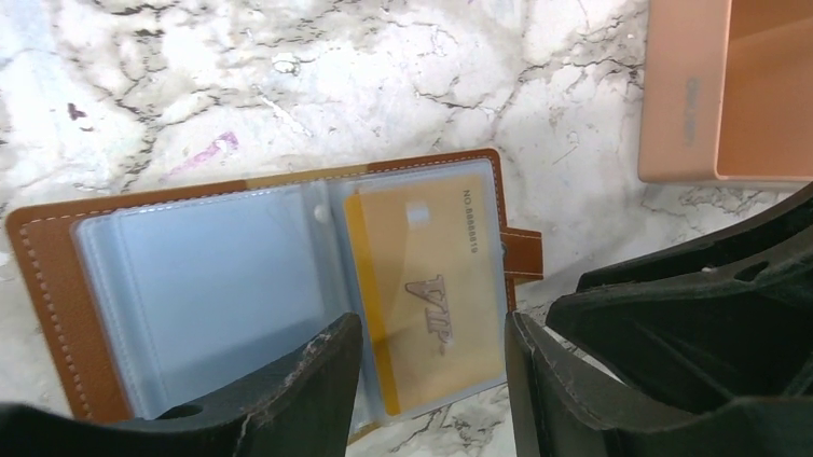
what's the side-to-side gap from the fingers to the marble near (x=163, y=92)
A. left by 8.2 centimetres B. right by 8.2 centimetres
A. left by 8.2 centimetres

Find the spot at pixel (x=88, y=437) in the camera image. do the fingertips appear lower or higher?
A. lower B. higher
B. higher

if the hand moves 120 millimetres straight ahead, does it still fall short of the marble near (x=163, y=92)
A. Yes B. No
B. No

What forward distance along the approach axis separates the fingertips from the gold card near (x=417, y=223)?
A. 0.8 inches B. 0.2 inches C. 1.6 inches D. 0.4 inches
C. 1.6 inches

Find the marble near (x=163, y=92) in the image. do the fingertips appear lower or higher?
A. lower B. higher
A. lower

